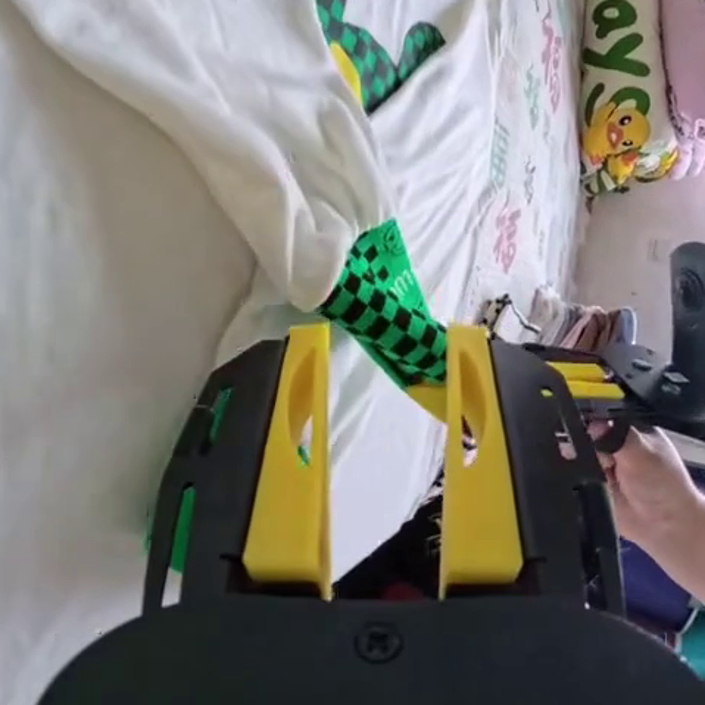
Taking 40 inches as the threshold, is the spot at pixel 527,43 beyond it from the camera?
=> no
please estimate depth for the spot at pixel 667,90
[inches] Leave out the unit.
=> 32.4
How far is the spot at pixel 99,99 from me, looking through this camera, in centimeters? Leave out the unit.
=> 12.5
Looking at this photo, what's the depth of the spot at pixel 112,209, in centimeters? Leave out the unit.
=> 14.6
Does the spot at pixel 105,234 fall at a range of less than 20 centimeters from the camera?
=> yes
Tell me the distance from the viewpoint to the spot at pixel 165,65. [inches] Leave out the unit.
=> 5.2
